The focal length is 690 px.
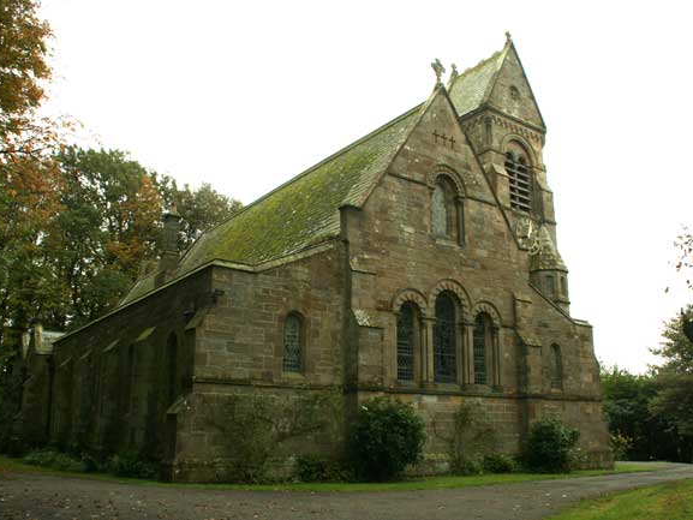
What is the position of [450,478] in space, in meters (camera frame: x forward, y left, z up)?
(21.94, -3.34, -6.97)

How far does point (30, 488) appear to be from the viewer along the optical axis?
17607mm

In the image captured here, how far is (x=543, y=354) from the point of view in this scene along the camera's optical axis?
28.0 m

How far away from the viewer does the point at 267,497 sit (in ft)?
52.1

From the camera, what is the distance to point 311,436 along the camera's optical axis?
21079 millimetres

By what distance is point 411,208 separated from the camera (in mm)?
25268

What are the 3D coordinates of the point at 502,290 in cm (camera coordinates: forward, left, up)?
(2723, -619, -119)

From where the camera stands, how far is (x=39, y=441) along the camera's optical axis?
35366 mm

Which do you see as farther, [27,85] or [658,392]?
[658,392]

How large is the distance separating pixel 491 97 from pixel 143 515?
41343mm

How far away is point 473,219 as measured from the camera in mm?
27264

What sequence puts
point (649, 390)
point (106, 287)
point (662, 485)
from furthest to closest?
point (649, 390) → point (106, 287) → point (662, 485)

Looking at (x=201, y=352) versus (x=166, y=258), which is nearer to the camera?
(x=201, y=352)

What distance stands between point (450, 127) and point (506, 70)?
980 inches

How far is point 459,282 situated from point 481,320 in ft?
6.26

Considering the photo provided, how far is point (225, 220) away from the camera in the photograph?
134 feet

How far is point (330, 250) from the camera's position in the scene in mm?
22946

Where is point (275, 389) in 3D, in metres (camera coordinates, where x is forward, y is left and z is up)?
(20.67, 2.12, -3.88)

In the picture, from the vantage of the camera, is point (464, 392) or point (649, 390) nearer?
point (464, 392)

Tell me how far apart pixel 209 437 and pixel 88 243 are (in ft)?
104

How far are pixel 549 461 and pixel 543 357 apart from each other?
15.1 ft

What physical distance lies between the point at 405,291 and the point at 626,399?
3864 centimetres

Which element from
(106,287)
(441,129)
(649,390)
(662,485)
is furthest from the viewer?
(649,390)
